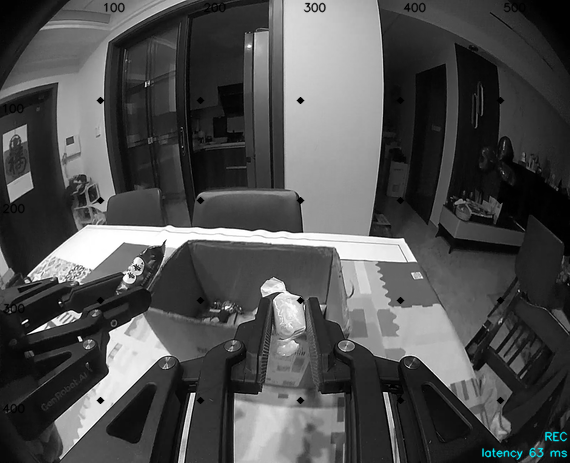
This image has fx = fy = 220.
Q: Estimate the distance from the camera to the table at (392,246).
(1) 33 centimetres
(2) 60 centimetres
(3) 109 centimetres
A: (2) 60 centimetres
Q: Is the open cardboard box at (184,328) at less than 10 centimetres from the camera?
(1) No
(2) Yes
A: (1) No
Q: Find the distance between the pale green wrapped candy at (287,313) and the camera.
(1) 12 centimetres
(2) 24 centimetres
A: (1) 12 centimetres
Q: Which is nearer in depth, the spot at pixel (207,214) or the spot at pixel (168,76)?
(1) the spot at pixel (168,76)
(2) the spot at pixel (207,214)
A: (2) the spot at pixel (207,214)
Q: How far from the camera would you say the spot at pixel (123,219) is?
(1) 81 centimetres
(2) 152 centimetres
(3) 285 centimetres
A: (1) 81 centimetres
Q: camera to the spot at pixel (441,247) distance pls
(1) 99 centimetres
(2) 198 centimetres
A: (2) 198 centimetres
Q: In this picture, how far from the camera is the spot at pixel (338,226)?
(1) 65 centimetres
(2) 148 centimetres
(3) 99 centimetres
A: (2) 148 centimetres
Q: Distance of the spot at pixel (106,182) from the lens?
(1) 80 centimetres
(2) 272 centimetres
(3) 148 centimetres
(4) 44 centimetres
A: (3) 148 centimetres
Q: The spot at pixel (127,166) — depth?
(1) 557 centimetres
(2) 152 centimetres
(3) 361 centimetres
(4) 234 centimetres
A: (2) 152 centimetres
